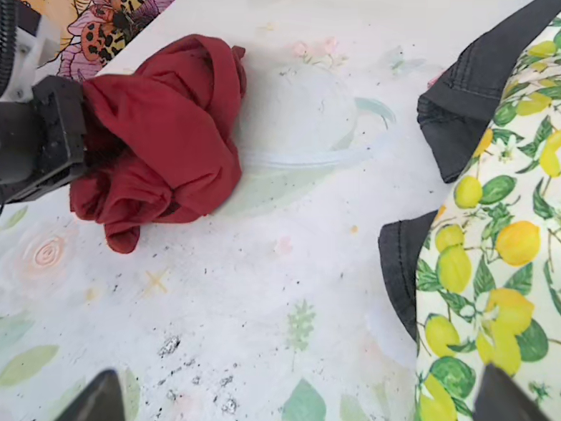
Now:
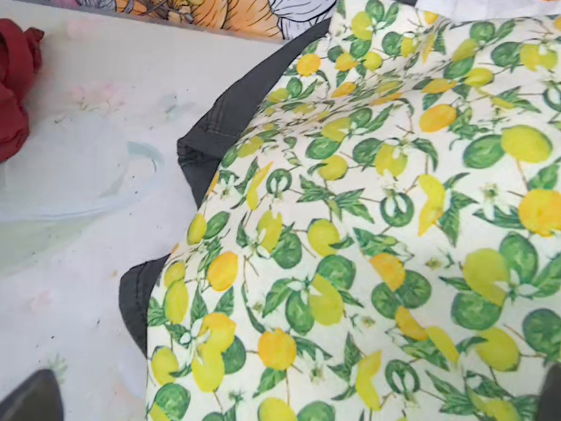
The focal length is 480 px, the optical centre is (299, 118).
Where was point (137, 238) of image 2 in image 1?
[374, 196]
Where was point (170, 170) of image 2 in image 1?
[403, 128]
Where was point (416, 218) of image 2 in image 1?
out of view
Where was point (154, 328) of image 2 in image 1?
[425, 294]
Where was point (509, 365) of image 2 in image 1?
out of view
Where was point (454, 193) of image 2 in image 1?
out of view
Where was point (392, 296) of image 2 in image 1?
out of view
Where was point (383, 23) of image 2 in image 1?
out of view
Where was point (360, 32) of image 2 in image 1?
out of view
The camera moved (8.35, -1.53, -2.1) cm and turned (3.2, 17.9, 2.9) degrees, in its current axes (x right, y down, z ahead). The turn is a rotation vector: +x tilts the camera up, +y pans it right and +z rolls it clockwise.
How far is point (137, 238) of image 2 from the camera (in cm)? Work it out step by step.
In image 1: (374, 196)
Lens distortion: small, but non-square pixels can throw off triangulation
Depth by eye ≈ 42.7 cm
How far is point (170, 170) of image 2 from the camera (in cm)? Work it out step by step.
In image 1: (403, 128)
Lens distortion: small
With the camera's turn undone = (403, 128) rotated by (-3.2, -17.9, -2.9) degrees = (252, 153)
Disparity in x = 252 - 170 = 82 px
Pixels from centre = 252 - 299 = -47 px
Depth = (focal length · move right - pixels from centre · move ahead) / disparity = (480 · 8.35 - (-47) · (-2.1)) / 82 = (4008 - 98.7) / 82 = 3909.3 / 82 = 47.7 cm
